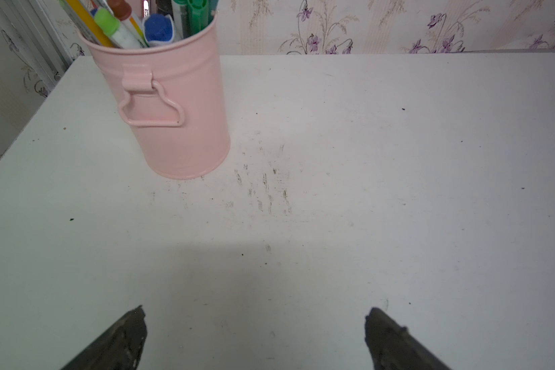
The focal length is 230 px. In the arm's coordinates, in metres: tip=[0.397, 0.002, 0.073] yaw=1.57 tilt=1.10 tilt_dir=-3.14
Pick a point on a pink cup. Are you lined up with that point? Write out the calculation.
Pink cup: at (165, 82)
Spot straight below the gripper: (255, 338)
Offset right in the picture ≈ -0.059 m
Offset up in the picture ≈ 0.129 m
Picture right, in the arm's axes = (cos(yaw), sin(yaw)) = (cos(1.57), sin(1.57)) = (0.001, 1.000)
Picture up, in the arm's axes = (-sin(yaw), cos(yaw)) = (-1.000, 0.001)
Move = offset right × picture right + offset up × picture up = -0.059 × (0.001, 1.000) + 0.129 × (-1.000, 0.001) = (-0.129, -0.059) m
Goal = tip + move = (0.397, 0.002) + (-0.129, -0.059) = (0.268, -0.057) m
Distance to move = √((-0.129)² + (-0.059)²) = 0.142 m
Lined up (within 0.02 m)? 0.142 ≥ 0.02, so no
